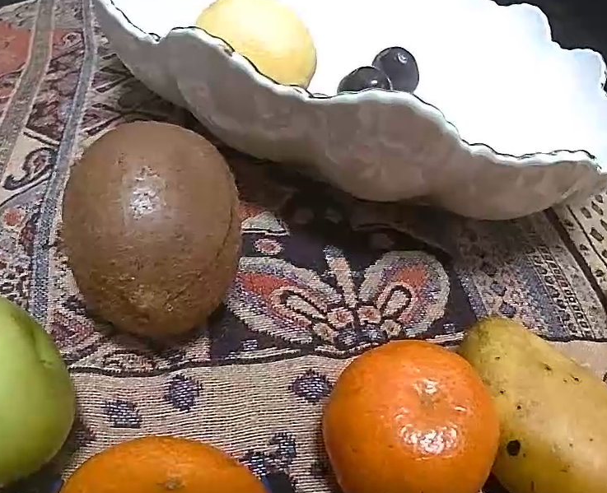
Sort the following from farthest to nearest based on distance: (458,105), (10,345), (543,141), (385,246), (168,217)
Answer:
(458,105)
(543,141)
(385,246)
(168,217)
(10,345)

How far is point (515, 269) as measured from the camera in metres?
0.208

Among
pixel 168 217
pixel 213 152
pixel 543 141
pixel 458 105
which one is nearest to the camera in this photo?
pixel 168 217

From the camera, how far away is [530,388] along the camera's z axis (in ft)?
0.418

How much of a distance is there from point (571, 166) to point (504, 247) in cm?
7.4

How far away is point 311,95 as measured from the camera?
147 millimetres

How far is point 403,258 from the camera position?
19.6cm

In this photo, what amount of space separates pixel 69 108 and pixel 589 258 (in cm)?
26.8

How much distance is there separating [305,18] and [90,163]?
24.0 cm

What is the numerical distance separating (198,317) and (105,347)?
33 mm

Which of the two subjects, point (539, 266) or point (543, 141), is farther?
point (543, 141)

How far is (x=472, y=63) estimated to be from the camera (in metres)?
0.317

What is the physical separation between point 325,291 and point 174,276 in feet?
0.219

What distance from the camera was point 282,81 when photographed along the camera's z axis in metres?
0.213

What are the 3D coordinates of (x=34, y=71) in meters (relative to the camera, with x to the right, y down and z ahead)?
(-0.147, -0.111, 0.256)

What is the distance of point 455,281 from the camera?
0.637ft

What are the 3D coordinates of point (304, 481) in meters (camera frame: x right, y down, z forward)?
(0.002, 0.061, 0.124)

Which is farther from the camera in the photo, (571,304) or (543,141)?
(543,141)

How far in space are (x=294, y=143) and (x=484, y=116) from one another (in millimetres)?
165

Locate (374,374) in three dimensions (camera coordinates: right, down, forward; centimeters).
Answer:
(1.7, 2.9, 11.6)

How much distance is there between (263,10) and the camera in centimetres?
21.2

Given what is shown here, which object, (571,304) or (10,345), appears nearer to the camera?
(10,345)

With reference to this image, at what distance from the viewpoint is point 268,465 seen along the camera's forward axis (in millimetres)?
125
